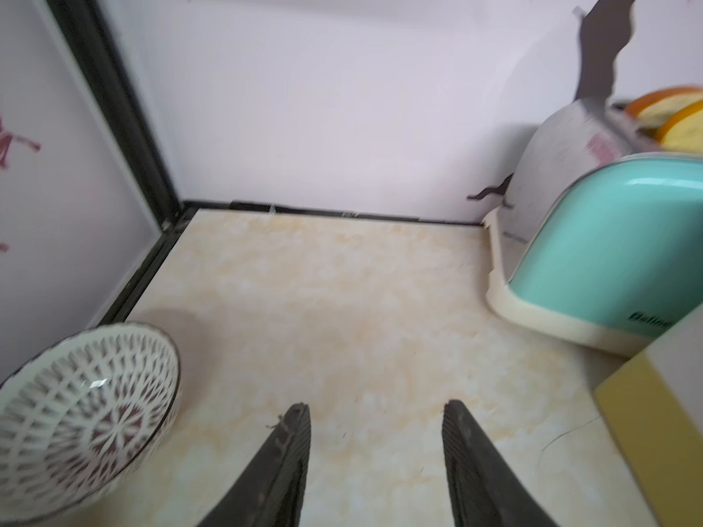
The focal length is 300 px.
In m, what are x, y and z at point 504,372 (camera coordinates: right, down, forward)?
(0.149, 0.098, 0.278)

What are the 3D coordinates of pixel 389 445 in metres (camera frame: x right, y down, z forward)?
(0.032, 0.136, 0.237)

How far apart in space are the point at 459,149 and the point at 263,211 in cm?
29.9

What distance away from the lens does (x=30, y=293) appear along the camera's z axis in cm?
29.6

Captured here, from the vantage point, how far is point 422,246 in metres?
0.396

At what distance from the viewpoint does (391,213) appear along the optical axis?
0.466m

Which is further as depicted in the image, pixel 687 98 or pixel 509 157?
pixel 509 157

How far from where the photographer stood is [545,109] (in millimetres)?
360

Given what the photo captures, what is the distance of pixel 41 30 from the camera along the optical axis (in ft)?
0.938

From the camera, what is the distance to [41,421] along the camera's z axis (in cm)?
22.5

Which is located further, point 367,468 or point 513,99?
point 513,99

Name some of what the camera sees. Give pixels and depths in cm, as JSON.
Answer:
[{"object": "patterned bowl", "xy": [66, 410], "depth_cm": 23.5}]

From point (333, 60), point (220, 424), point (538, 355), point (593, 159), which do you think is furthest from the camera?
point (333, 60)

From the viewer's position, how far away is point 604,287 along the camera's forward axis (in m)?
0.249

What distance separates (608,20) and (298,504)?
48.7 centimetres

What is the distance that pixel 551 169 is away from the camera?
25.5cm

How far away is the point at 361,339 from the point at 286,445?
230mm

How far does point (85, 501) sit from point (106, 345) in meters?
0.104
